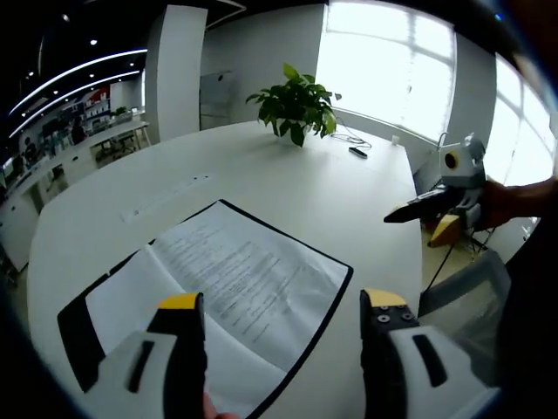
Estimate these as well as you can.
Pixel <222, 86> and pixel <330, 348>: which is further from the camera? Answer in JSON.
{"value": "pixel <222, 86>"}

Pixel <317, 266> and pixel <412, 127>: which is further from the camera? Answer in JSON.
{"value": "pixel <412, 127>"}

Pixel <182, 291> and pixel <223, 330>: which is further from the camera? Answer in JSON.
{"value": "pixel <182, 291>"}

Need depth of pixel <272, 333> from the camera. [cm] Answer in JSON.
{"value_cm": 18.3}

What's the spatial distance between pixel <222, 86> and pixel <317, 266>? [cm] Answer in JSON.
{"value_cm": 329.8}

